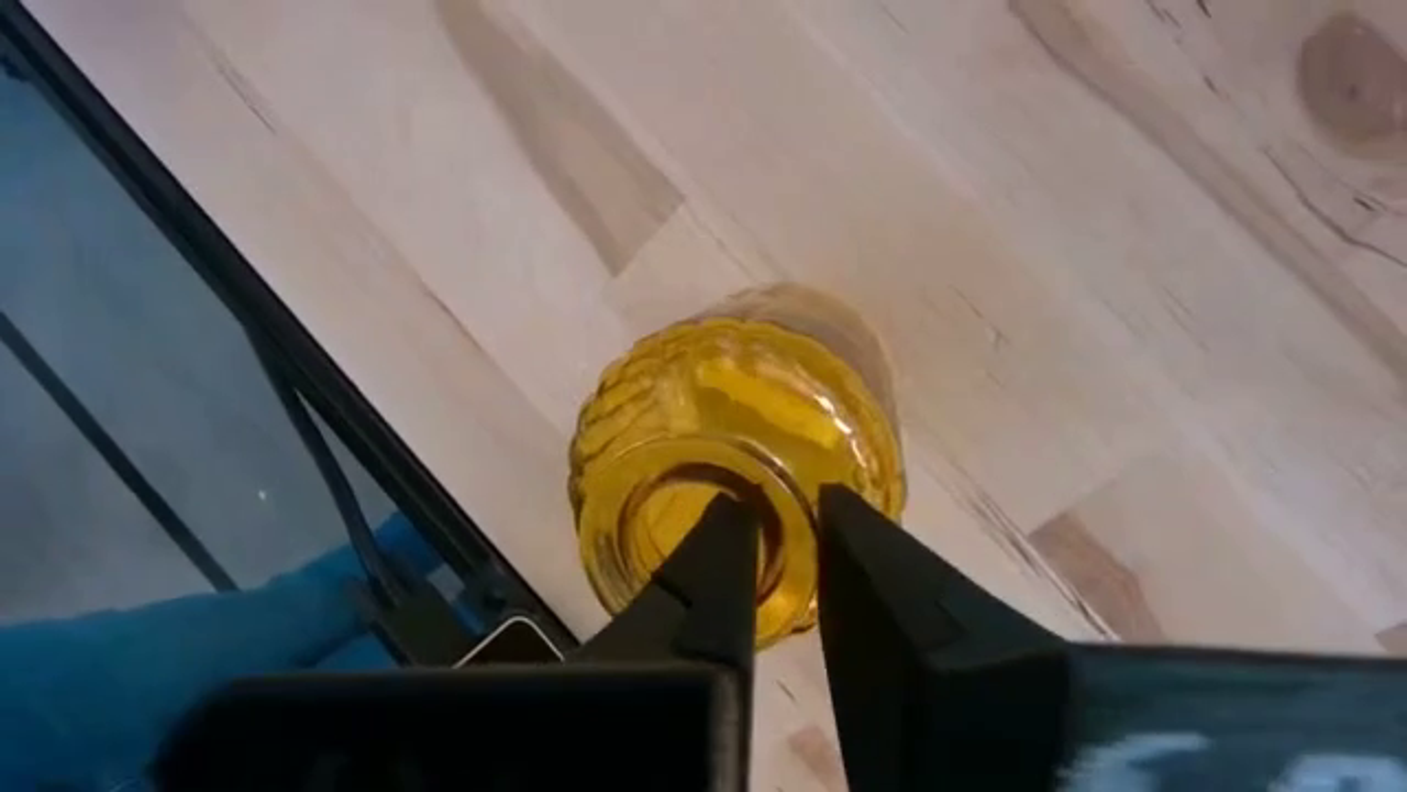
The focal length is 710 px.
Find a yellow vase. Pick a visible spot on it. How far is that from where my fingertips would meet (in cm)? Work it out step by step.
Where the fingertips would meet: at (786, 518), depth ≈ 10.9 cm
Yellow vase: at (739, 408), depth ≈ 11.0 cm
Ahead = object depth - fingertip depth = 11.0 - 10.9 = 0.1 cm
Right of the fingertips ≈ -0.7 cm
Down from the fingertips ≈ -1.7 cm
Straight-line distance = sqrt(ahead^2 + right^2 + down^2) = sqrt(0.1^2 + (-0.7)^2 + (-1.7)^2) = 1.8 cm
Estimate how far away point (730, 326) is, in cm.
11.7
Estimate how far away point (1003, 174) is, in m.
0.17
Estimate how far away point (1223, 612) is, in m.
0.17
